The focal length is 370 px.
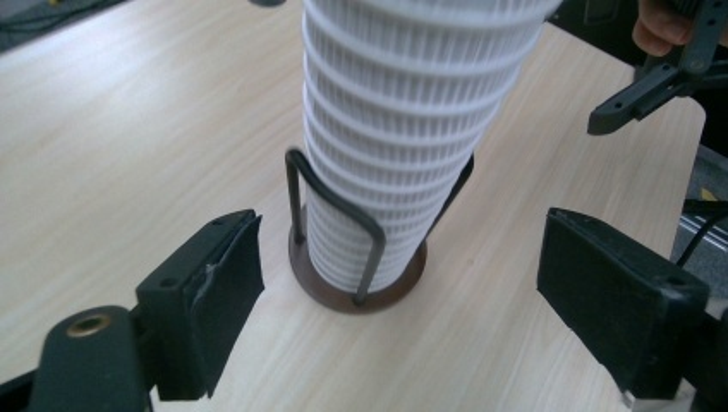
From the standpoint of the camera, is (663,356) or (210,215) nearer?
(663,356)

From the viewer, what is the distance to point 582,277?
73mm

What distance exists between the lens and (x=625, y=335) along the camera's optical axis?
63 mm

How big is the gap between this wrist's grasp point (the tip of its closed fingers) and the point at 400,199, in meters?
0.047

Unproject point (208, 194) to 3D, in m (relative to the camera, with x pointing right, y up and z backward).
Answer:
(-0.127, 0.009, -0.303)

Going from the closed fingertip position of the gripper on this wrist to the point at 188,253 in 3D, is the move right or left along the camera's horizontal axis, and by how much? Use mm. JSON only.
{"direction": "left", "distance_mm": 46}

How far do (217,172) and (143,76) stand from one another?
13.7 centimetres

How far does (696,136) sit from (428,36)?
507mm

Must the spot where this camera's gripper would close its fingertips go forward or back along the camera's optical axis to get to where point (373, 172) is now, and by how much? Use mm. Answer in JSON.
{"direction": "forward", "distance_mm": 30}

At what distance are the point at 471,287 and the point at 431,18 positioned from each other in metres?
0.244

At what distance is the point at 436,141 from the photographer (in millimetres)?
128

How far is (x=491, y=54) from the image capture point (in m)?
0.103

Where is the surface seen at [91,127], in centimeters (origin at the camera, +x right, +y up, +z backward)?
(-23.5, 6.8, -31.8)

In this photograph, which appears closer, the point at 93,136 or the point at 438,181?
the point at 438,181

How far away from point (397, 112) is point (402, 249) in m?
0.112

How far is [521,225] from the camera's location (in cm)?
33.4

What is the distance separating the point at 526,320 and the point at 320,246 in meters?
0.178

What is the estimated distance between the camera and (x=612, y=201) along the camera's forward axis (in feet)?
1.195

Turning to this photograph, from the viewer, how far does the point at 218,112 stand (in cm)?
34.7

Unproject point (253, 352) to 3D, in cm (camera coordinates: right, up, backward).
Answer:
(-7.5, -9.9, -25.0)

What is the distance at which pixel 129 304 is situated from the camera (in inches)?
9.96

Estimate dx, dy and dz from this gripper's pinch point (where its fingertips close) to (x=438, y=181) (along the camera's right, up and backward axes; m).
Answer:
(0.021, 0.018, -0.039)

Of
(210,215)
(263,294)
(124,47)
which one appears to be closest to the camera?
(263,294)

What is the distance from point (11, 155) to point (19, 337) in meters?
0.151

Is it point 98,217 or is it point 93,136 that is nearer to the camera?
point 98,217

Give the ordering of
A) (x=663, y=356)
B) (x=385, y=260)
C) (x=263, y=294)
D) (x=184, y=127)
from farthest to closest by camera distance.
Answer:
(x=184, y=127), (x=263, y=294), (x=385, y=260), (x=663, y=356)

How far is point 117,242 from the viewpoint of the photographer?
27.3cm
